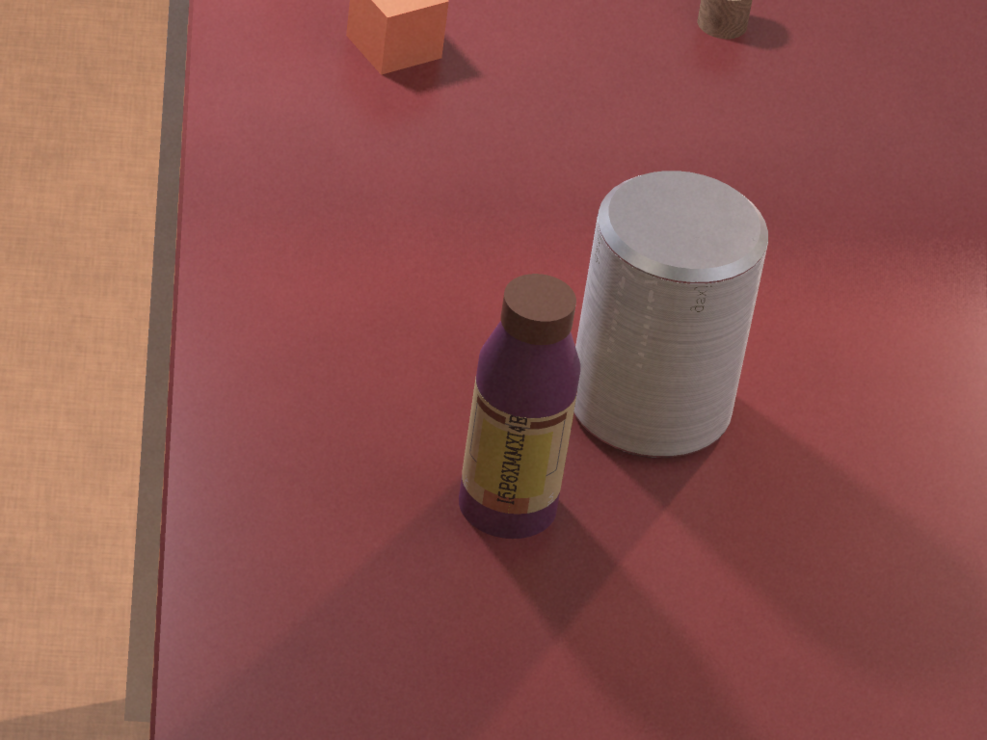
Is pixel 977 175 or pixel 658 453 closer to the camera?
pixel 658 453

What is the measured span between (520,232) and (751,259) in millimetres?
194

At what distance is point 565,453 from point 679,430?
71 mm

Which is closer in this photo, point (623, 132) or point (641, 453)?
point (641, 453)

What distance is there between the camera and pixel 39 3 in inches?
116.40

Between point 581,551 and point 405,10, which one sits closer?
point 581,551

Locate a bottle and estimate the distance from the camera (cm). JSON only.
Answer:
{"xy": [521, 411], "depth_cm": 149.8}

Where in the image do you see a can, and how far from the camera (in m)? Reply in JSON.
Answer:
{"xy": [667, 312], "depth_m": 1.534}

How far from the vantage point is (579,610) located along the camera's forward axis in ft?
4.98

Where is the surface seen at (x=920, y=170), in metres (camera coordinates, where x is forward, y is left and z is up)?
(1.773, -0.210, 0.098)

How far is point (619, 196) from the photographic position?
5.097 ft

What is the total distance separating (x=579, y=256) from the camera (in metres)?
1.69

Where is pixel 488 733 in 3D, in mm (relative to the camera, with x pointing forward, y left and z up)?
(1461, 2, -147)

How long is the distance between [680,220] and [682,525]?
5.24 inches

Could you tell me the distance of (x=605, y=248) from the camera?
1537 millimetres

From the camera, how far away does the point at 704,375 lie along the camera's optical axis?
5.124 ft

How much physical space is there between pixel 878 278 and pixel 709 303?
0.20 metres

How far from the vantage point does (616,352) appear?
5.115ft

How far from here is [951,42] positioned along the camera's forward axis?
1856 millimetres
